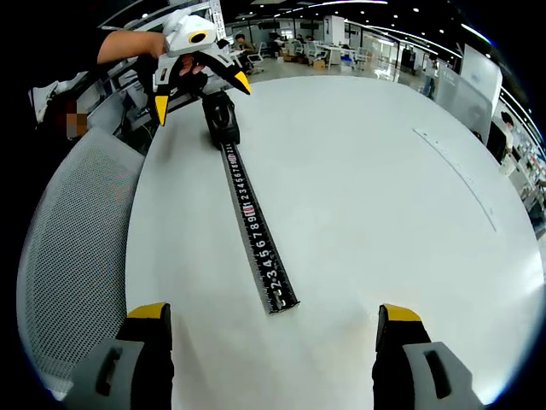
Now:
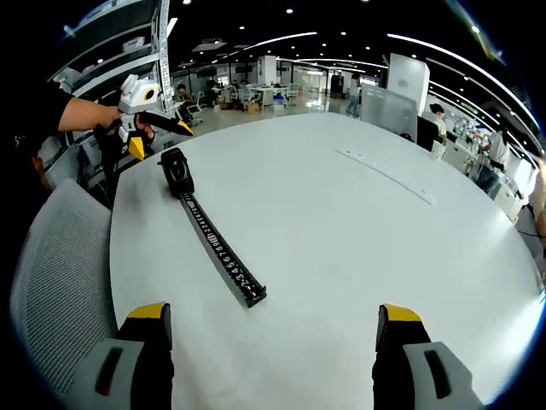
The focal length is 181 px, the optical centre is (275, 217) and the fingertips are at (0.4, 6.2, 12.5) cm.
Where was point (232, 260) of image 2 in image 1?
[267, 247]
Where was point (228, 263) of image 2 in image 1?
[261, 250]
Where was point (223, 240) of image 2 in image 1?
[261, 216]
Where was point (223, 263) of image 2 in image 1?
[254, 248]
